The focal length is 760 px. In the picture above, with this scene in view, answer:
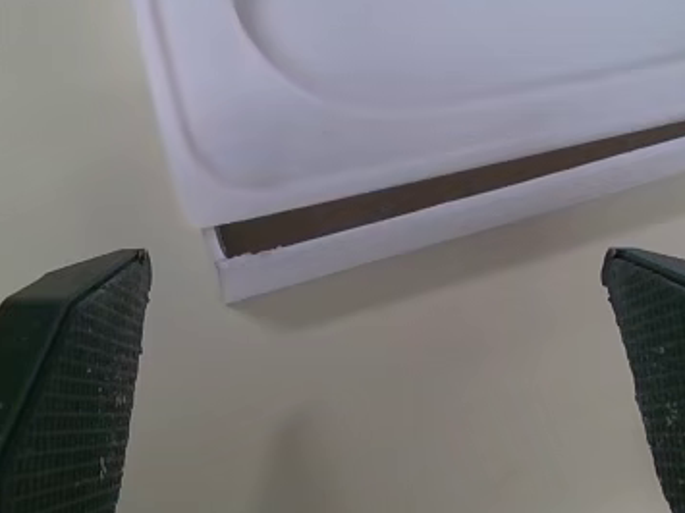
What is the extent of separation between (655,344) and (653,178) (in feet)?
0.306

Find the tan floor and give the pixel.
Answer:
(496, 359)

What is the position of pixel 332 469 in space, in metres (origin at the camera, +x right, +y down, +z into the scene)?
(-0.002, 0.040, 0.144)

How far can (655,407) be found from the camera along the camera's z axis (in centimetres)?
9.2

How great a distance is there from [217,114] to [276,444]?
0.210 ft

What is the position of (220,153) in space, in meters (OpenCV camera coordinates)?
(-0.023, -0.020, 0.144)

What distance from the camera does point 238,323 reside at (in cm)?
15.1

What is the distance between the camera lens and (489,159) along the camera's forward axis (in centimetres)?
15.5

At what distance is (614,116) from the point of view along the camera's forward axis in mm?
168

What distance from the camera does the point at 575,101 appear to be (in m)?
0.166

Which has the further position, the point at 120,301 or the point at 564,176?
the point at 564,176

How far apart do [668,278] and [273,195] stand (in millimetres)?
76

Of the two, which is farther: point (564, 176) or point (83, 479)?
point (564, 176)

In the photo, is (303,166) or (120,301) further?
(303,166)

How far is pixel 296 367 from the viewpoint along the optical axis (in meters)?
0.150

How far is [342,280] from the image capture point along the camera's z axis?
0.156 m

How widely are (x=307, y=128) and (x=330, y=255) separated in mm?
25

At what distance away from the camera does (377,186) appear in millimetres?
148
